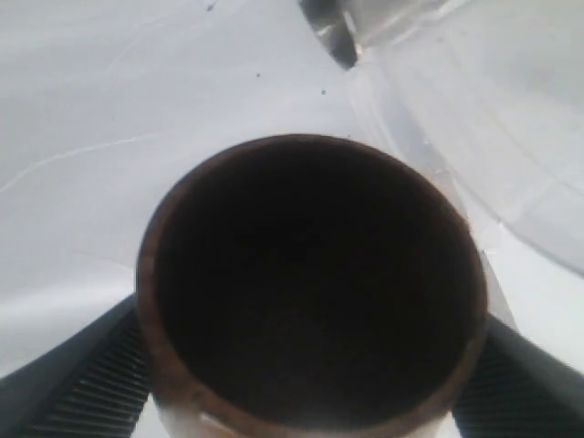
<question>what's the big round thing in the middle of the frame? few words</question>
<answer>a brown cup-like object, dark inside</answer>
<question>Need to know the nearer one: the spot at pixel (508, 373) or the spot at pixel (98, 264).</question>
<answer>the spot at pixel (508, 373)</answer>
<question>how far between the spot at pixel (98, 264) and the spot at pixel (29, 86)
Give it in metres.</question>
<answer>0.234 metres</answer>
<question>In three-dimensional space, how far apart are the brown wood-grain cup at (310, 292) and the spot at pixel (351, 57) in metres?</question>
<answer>0.171 metres</answer>
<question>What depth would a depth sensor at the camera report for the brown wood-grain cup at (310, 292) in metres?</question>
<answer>0.144 metres</answer>
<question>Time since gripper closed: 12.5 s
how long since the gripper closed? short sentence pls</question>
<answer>The gripper closed 12.5 s ago.</answer>
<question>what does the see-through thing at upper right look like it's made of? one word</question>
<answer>Plastic</answer>
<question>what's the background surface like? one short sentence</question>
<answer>It's a pale, whitish-grey surface with a slight sheen and a few small dark specks.</answer>
